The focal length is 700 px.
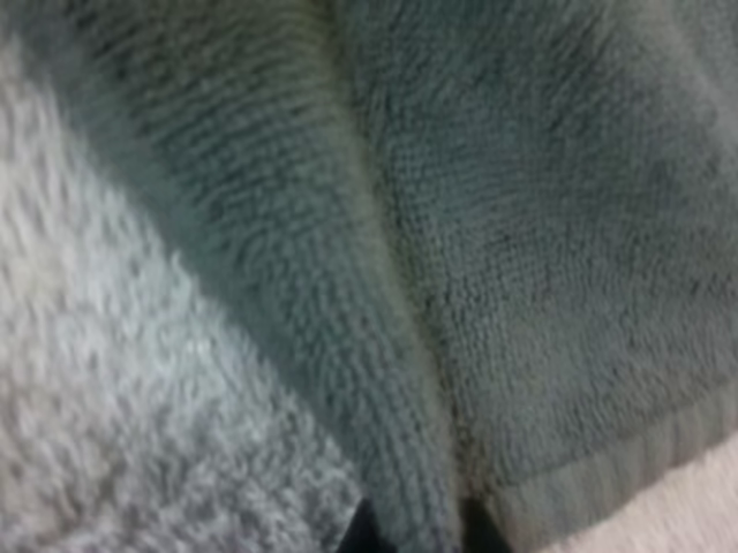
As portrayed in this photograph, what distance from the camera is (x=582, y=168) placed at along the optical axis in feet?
0.440
